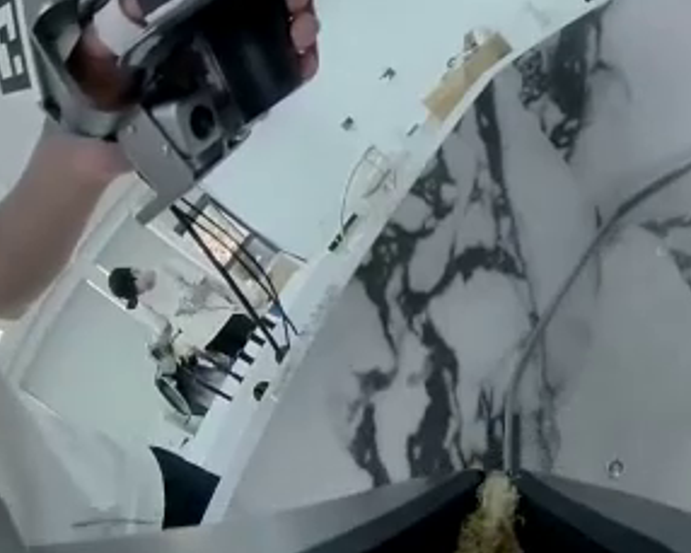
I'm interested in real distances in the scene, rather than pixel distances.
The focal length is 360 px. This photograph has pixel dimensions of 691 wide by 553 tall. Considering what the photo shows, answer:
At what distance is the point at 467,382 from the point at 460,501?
0.258 ft

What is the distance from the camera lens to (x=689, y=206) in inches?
6.97

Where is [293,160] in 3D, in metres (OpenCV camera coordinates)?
(-0.604, -1.257, 4.173)

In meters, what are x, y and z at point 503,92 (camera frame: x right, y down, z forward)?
(0.091, -0.120, 0.204)

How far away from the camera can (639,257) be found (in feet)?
0.668

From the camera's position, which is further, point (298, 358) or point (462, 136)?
point (462, 136)

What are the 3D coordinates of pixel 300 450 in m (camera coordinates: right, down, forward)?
(-0.018, 0.059, 0.125)

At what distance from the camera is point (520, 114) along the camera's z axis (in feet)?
0.685

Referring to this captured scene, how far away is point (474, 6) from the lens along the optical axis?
274.4 centimetres

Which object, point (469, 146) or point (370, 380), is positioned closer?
point (370, 380)

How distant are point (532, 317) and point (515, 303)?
0.016 metres

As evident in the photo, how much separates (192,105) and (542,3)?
3435mm

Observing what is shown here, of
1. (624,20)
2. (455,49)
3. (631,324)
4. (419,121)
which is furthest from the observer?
(419,121)

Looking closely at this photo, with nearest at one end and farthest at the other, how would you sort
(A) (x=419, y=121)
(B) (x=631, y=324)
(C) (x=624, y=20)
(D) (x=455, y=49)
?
(C) (x=624, y=20) < (B) (x=631, y=324) < (D) (x=455, y=49) < (A) (x=419, y=121)

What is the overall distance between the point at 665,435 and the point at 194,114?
11.51 inches

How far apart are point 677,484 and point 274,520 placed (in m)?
0.177

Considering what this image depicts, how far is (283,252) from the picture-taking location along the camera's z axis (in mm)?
4162

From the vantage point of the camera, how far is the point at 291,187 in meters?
4.150

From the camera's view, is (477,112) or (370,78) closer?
(477,112)

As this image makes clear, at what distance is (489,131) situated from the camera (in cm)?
19.3

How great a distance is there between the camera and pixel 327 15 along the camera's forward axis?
3735 mm

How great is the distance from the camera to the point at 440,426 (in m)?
0.149

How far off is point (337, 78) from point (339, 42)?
16.19 inches
